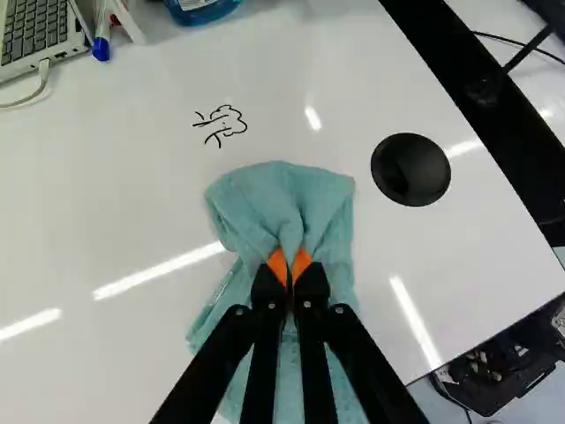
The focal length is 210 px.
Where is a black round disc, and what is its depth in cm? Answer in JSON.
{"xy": [410, 170], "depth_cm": 23.8}
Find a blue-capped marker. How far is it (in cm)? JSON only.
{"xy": [102, 34], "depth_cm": 27.3}
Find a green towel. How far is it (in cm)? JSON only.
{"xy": [281, 199], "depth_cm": 19.8}
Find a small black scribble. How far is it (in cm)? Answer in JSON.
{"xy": [222, 124], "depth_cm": 25.5}
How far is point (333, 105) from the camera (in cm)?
26.0
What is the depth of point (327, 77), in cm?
26.9
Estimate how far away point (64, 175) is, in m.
0.240
